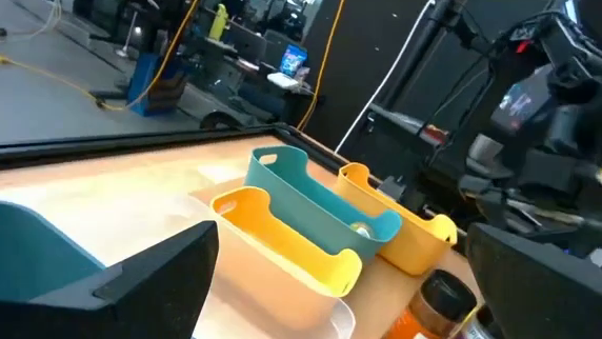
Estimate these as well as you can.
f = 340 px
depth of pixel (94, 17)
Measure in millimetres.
3909 mm
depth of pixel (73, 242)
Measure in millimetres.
185 mm
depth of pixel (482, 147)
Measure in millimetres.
1064 mm
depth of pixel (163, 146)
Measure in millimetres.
515 mm
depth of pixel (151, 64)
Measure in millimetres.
2673 mm
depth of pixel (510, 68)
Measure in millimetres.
623 mm
